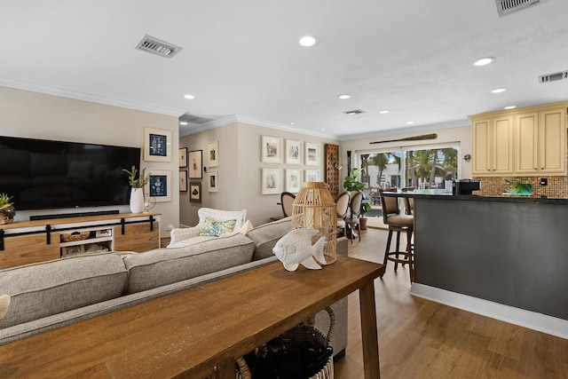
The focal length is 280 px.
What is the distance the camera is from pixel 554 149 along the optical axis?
430 centimetres

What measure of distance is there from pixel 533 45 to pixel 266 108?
10.8ft

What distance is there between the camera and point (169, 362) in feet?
2.14

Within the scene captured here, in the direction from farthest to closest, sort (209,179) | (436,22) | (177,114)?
(209,179), (177,114), (436,22)

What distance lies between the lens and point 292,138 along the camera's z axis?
627 centimetres

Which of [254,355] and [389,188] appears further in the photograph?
[389,188]

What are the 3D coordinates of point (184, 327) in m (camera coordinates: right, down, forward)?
(-0.29, 0.40, 0.81)

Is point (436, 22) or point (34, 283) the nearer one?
point (34, 283)

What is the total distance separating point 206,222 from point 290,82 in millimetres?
1999

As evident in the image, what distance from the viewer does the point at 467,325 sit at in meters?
2.32

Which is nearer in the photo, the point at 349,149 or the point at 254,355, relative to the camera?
the point at 254,355

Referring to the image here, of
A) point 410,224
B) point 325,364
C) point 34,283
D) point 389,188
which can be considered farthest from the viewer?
point 389,188

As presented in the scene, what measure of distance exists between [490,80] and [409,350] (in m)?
3.19

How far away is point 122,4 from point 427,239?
10.7ft

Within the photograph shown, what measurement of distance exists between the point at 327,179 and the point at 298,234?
6.02 m

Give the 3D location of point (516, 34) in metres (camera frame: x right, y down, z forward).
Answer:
(1.89, -1.27, 2.28)

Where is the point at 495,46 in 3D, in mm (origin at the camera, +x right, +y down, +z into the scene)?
(1888, -1274, 2498)

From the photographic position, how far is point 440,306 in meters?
2.66

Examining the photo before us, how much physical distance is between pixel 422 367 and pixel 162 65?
11.2ft

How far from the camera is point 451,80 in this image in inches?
132

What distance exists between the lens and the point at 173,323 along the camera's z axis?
0.83 metres

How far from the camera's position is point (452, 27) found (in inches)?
86.5

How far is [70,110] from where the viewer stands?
3.65 meters
